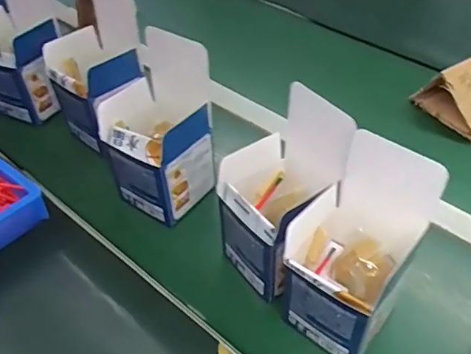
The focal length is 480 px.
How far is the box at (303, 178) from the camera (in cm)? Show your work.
Edges: (322, 97), (234, 267)
Real size ≈ 17.7 cm
Apparent size = √((322 − 234)² + (267 − 97)²) = 191 px
Distance from the camera = focal length × real size / apparent size = 480 × 17.7 / 191 = 44.5 cm
